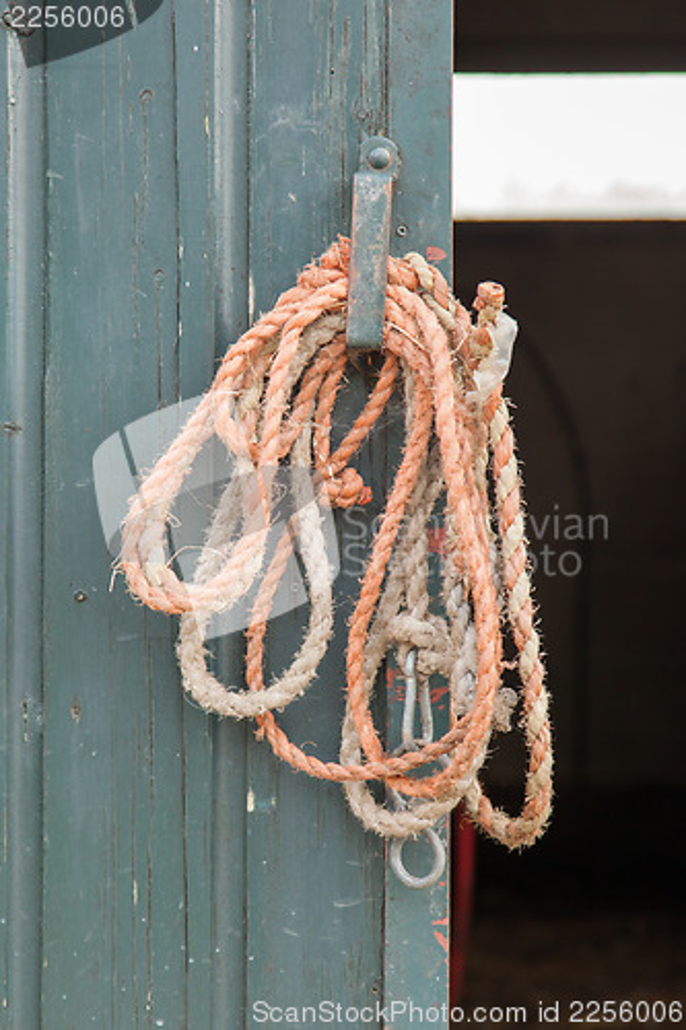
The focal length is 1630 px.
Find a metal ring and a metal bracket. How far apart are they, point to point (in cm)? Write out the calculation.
Metal ring: at (410, 876), depth: about 119.2 cm
Metal bracket: at (371, 242), depth: about 114.5 cm
Gap across the image: about 45.8 cm
Depth gap = 119.2 - 114.5 = 4.7 cm
Total distance = sqrt(gap across the image^2 + depth gap^2) = sqrt(45.8^2 + 4.7^2) = 46.0 cm
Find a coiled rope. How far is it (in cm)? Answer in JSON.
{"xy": [394, 581], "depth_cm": 118.5}
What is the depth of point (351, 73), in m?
1.204
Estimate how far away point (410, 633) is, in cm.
115.6
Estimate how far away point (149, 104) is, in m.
1.215
